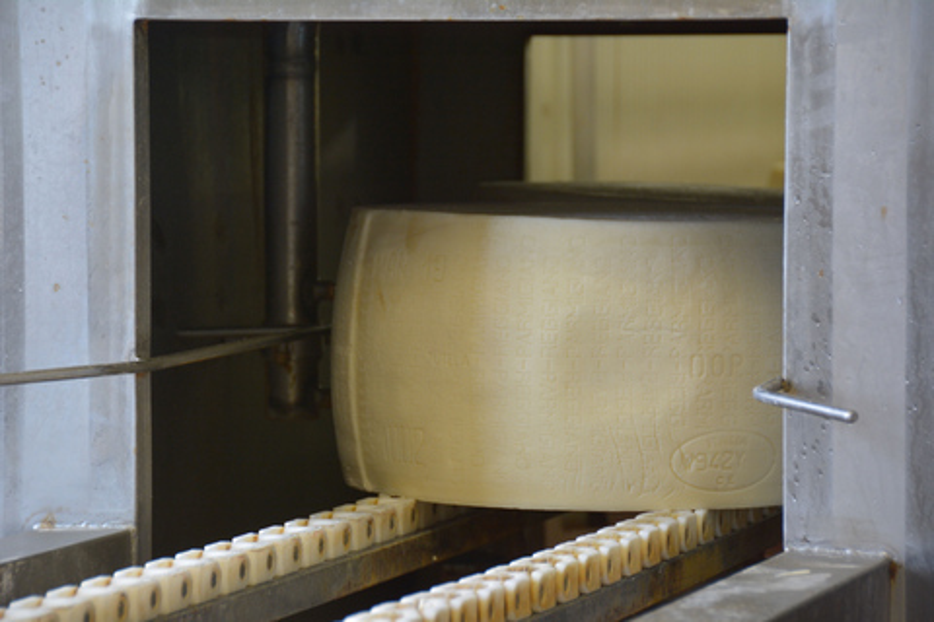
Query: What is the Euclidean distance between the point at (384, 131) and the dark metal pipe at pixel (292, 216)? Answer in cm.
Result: around 37.9 centimetres
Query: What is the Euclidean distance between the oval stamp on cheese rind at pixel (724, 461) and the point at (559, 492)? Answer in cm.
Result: around 13.4 centimetres
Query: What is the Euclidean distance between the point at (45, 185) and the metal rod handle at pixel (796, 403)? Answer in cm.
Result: around 59.6 centimetres
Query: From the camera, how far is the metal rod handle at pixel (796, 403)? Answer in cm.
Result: around 138.5 centimetres
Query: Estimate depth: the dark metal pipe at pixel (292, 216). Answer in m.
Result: around 1.790 metres
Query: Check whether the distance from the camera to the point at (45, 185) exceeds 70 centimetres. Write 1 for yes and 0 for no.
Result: 1
